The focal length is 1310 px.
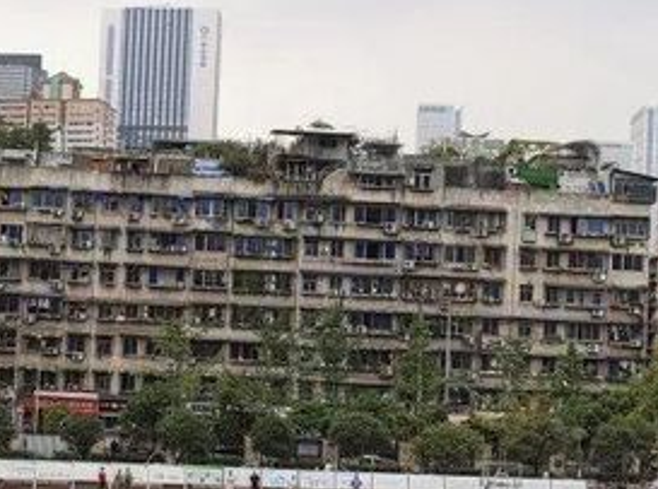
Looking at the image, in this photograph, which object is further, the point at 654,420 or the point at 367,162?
the point at 367,162

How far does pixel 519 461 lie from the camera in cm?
5150

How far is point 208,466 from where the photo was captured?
47384mm

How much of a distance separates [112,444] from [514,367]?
18.3 meters

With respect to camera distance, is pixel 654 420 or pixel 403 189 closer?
pixel 654 420

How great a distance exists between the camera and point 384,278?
214 feet

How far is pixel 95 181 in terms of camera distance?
6310 centimetres

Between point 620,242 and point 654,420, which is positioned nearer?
point 654,420

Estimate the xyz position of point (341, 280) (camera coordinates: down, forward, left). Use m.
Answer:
(1.80, 64.82, -0.55)

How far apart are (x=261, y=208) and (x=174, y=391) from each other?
15.4 metres

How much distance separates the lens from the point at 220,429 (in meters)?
50.8

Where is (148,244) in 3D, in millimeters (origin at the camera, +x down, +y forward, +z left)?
(-1, 63407, 8801)

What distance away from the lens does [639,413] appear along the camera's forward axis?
52.9m

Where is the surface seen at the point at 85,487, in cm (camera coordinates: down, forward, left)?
(844, 4457, 842)

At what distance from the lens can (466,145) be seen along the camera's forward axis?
263 feet

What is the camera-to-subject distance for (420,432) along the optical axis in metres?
50.9

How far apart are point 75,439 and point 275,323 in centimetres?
1542

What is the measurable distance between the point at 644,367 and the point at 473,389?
8.36 m

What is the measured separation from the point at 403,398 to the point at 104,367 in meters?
14.5

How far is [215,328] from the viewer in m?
63.3

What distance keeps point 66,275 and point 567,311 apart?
2473 centimetres
